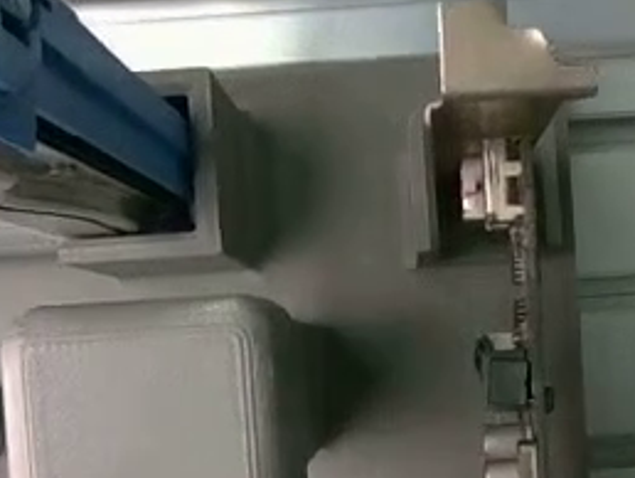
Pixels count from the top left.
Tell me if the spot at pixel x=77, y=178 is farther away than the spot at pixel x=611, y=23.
nope
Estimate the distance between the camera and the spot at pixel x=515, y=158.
0.158 m
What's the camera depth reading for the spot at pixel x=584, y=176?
0.240 m
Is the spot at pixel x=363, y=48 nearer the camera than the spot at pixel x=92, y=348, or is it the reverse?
the spot at pixel x=92, y=348
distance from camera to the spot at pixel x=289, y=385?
0.104 m
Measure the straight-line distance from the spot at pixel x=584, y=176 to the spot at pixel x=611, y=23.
0.039 m
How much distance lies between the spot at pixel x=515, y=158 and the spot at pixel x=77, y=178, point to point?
0.069 m
